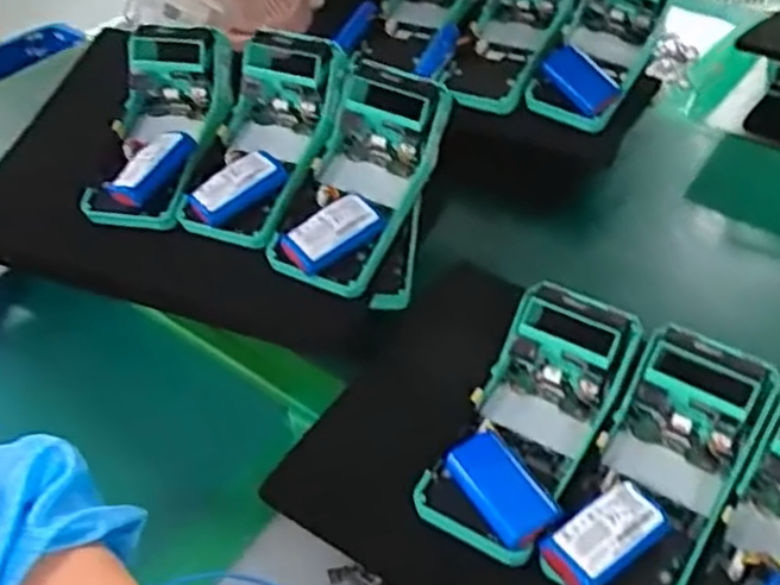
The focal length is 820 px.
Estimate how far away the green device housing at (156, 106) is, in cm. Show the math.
Edge pixels: (193, 28), (134, 228)
Physical size: about 16.2 cm
Size in the image = sqrt((193 - 134)^2 + (228 - 28)^2) = 209 px
Distance from the camera = focal length * physical size / size in the image = 820 * 16.2 / 209 = 63.6 cm
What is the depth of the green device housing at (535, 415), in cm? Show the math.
Edge pixels: (594, 299), (461, 542)
Physical size: about 17.1 cm
Size in the image = sqrt((594 - 461)^2 + (542 - 299)^2) = 277 px
Distance from the camera = focal length * physical size / size in the image = 820 * 17.1 / 277 = 50.6 cm
